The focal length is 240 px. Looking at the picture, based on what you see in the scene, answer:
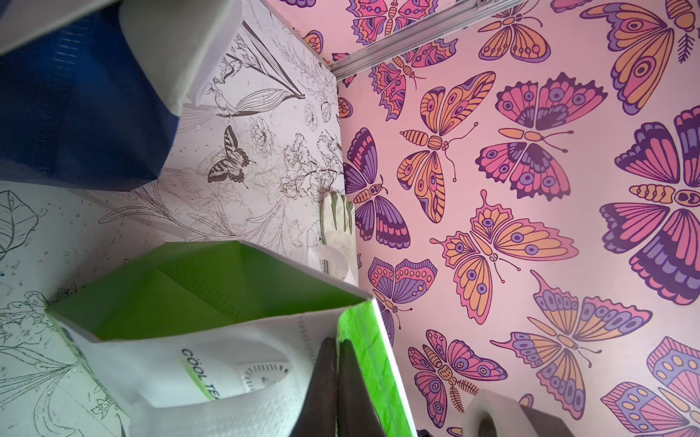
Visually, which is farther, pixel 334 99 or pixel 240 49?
pixel 334 99

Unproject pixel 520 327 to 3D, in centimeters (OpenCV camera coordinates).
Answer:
(37.2, 21.5, 49.9)

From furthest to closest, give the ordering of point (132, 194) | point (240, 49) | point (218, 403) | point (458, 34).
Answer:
1. point (458, 34)
2. point (240, 49)
3. point (132, 194)
4. point (218, 403)

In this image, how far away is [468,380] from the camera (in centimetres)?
54.8

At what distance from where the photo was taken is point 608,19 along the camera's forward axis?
434 millimetres

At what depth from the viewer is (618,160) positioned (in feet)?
1.403

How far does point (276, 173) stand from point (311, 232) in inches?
5.47

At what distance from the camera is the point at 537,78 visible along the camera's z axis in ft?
1.592

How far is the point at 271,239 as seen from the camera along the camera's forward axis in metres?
0.414

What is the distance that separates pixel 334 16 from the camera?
52.5cm

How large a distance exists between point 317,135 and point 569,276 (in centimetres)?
56.9

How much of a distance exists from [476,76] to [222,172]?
1.828ft

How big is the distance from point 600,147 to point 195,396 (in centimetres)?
66.0

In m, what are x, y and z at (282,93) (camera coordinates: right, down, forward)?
(-0.108, -0.219, 0.473)

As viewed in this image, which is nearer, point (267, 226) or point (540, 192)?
point (267, 226)

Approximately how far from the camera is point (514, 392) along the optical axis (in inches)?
19.82

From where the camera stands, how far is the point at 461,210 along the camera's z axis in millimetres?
556

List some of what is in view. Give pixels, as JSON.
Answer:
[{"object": "takeout bag", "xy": [212, 302]}]
